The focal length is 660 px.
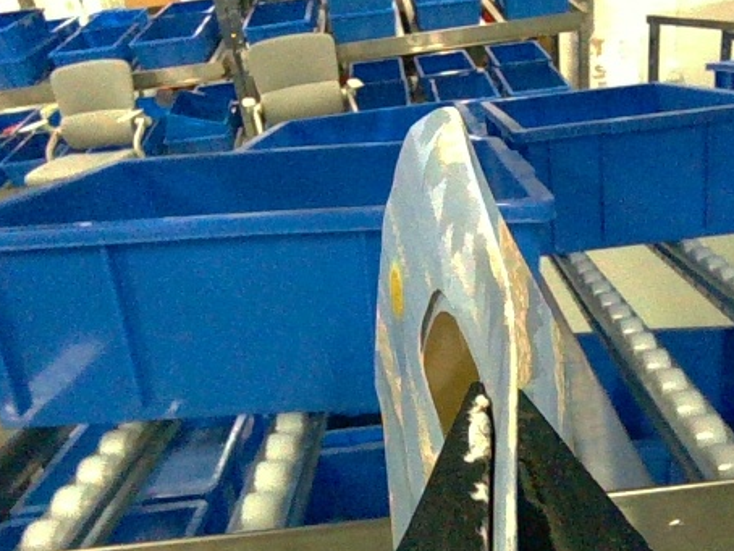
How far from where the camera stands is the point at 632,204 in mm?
800

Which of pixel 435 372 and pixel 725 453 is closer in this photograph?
pixel 435 372

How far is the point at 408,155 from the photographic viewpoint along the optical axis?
148 millimetres

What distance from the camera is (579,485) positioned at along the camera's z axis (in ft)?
0.24

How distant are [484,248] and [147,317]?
0.46 metres

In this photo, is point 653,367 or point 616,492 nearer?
point 616,492

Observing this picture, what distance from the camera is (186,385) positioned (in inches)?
21.19

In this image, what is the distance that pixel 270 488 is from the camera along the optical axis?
0.48m

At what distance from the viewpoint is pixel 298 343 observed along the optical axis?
511mm

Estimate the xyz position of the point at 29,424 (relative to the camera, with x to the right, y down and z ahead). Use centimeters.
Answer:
(-27.1, 12.0, 55.7)

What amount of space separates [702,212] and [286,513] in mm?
646

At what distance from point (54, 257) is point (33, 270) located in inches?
0.83

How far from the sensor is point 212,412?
21.19 inches

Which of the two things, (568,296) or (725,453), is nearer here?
(725,453)

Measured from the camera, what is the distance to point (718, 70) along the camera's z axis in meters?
1.09

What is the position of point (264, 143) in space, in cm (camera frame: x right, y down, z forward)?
(-16.7, -22.2, 109.3)

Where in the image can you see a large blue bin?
[193, 285]

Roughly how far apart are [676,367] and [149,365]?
0.44 meters
